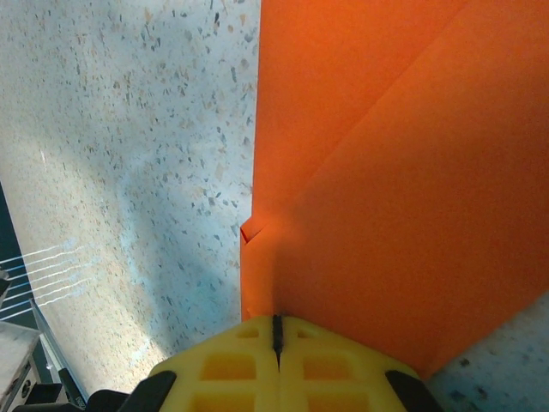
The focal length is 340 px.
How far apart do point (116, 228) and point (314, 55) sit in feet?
0.49

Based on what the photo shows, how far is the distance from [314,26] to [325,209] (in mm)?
36

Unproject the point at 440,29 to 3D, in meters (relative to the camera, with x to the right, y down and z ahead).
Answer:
(0.024, -0.027, 0.049)

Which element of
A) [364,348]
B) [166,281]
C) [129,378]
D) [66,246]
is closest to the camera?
[364,348]

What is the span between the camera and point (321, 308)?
0.08 meters

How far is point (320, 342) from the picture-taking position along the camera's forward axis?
74mm

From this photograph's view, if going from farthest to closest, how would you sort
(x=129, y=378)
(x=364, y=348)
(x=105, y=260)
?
(x=129, y=378) > (x=105, y=260) > (x=364, y=348)

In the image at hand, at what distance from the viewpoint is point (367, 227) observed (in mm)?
67

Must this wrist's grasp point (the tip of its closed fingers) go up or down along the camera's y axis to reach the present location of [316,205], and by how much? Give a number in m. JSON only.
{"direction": "up", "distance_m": 0.035}

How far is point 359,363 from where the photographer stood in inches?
2.59

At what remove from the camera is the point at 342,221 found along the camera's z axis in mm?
70

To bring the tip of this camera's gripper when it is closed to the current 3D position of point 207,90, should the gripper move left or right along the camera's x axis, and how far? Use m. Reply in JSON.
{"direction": "left", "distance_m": 0.020}

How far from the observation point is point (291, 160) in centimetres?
7.7

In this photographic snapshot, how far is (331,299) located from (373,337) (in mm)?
12

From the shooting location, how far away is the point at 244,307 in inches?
4.11

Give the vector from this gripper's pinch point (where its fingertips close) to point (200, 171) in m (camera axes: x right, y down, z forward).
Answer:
(-0.025, -0.047, 0.013)

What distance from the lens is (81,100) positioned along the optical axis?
0.17m

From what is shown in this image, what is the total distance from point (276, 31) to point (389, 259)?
0.05 meters

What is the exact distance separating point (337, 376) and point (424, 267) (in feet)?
0.10

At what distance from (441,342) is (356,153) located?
3.9cm

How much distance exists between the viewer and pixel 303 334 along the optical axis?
0.08m

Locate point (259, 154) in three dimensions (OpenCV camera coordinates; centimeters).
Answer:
(-0.4, -1.4, 8.3)

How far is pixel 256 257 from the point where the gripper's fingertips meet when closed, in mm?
22

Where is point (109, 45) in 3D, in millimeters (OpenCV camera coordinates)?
(-65, -64, 130)

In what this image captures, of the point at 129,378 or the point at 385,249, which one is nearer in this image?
the point at 385,249

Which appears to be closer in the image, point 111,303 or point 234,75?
point 234,75

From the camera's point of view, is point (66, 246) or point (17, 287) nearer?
point (66, 246)
